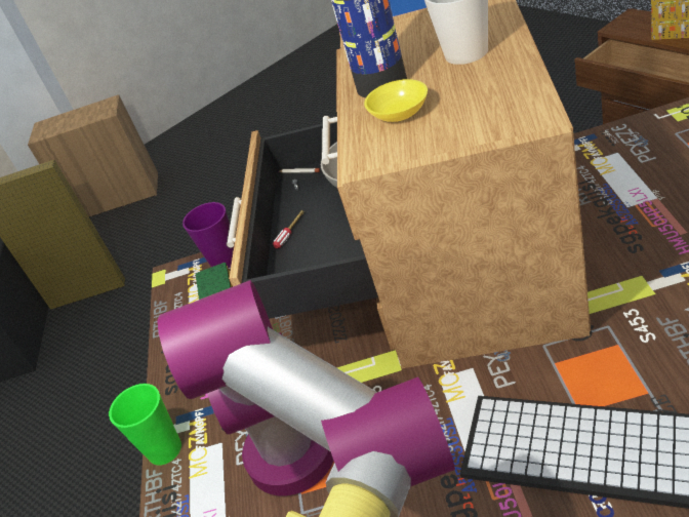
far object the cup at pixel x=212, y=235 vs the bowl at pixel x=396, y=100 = The cup
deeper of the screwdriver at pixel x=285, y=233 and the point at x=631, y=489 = The screwdriver at pixel x=285, y=233
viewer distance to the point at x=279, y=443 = 105.5 cm
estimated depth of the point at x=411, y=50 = 120.9 cm
